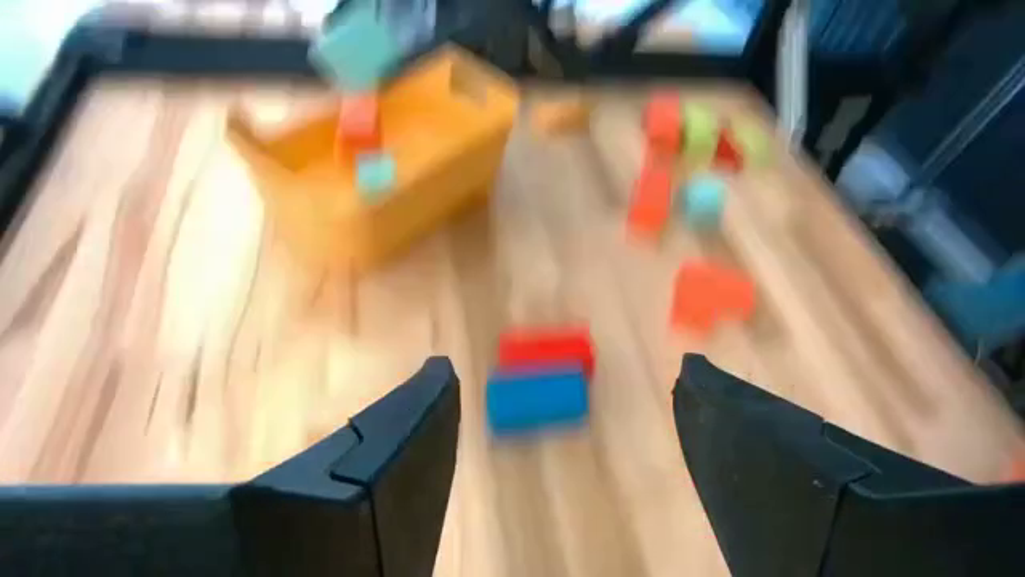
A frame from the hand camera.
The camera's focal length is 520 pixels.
Operator: To crop this photo so the small teal block located at x=702, y=205 is cut out but the blue block located at x=535, y=395 stays in, which side should be trimmed: left or right?
Robot: right
Operator: After swapping the positions of the blue block located at x=535, y=395 and the small teal block located at x=702, y=205 in an editor, which side of the small teal block located at x=702, y=205 is the blue block located at x=535, y=395 on, left or right?
Robot: right
Operator: Reading the image line by line, starting at the top like a page of text, which of the small teal block located at x=702, y=205 or the red block located at x=550, y=345 comes earlier?
Robot: the small teal block
